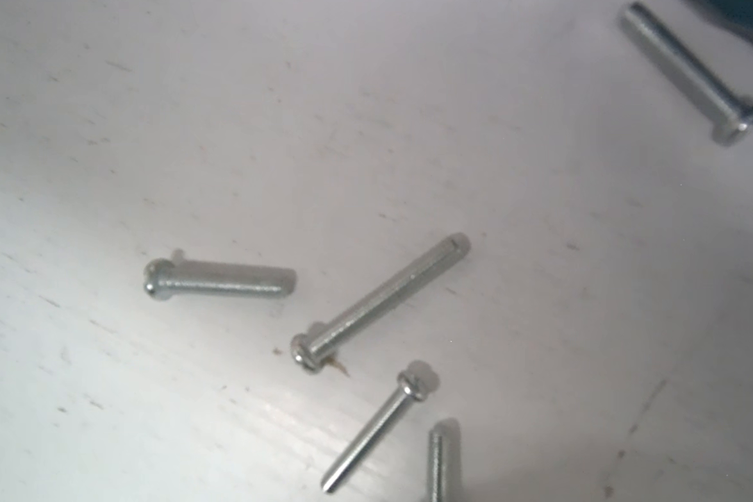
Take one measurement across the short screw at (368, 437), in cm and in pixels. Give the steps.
Actual size ≈ 3.4 cm
Edges: (324, 491), (428, 367)
Apparent size = √((428 - 324)² + (491 - 367)²) = 162 px
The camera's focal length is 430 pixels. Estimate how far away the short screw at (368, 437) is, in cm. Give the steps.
Distance = focal length × actual size / apparent size = 430 × 3.4 / 162 = 9.0 cm
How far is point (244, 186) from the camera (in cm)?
9.8
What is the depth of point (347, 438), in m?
0.096
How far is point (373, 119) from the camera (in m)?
0.094
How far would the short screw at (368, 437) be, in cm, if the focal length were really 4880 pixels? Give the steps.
Distance = focal length × actual size / apparent size = 4880 × 3.4 / 162 = 102.4 cm
